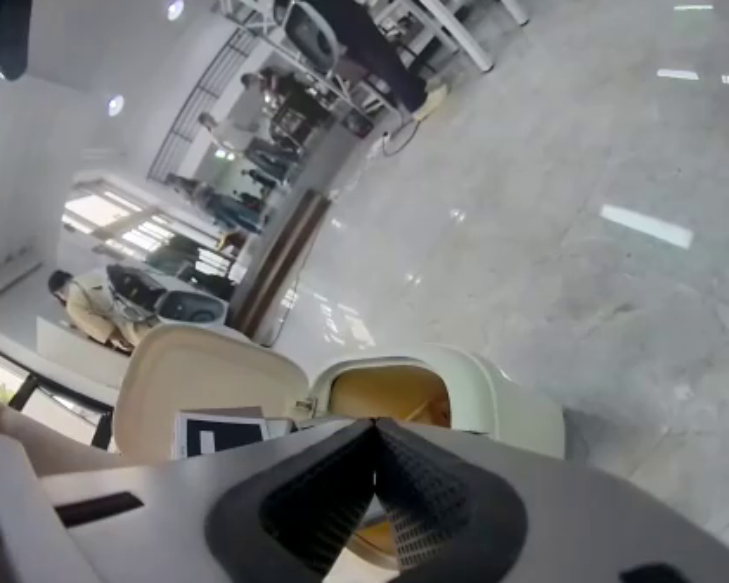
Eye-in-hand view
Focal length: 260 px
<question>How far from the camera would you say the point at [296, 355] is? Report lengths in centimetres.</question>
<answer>146.8 centimetres</answer>
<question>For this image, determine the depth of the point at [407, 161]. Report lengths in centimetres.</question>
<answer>136.2 centimetres</answer>
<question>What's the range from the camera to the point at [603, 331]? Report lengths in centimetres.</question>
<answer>37.9 centimetres</answer>
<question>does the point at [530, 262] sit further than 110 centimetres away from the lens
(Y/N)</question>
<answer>N</answer>
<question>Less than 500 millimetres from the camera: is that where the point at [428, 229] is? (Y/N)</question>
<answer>N</answer>
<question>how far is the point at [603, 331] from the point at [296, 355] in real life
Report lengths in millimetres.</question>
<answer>1400 millimetres</answer>
